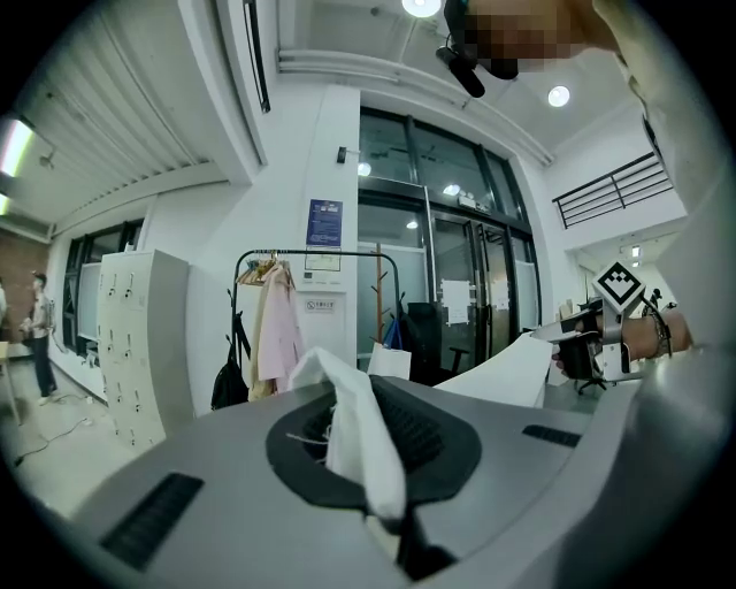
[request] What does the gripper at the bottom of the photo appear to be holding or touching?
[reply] A piece of white, fabric-like material
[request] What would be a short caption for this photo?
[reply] Fisheye gripper view of a bright indoor room
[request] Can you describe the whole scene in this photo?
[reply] A fisheye camera looks out over a grey gripper device into a white-walled room with a high ceiling and tall dark-framed glass doors. A black clothes rack with garments stands near the middle, with a pale locker cabinet to its left. A person stands at the far left, and someone's arms reach in from the right near a black-and-white square marker.
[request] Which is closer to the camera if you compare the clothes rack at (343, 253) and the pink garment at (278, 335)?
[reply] the pink garment
